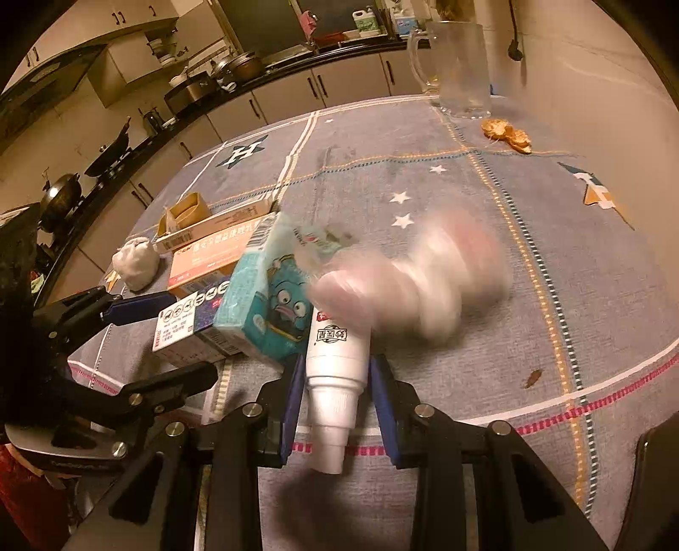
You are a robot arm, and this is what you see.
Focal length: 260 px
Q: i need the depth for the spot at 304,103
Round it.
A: roughly 116 cm
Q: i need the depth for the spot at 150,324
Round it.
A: roughly 20 cm
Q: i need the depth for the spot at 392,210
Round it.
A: roughly 19 cm
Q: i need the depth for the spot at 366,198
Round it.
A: roughly 21 cm
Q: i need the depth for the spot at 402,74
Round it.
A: roughly 95 cm
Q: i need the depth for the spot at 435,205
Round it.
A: roughly 18 cm
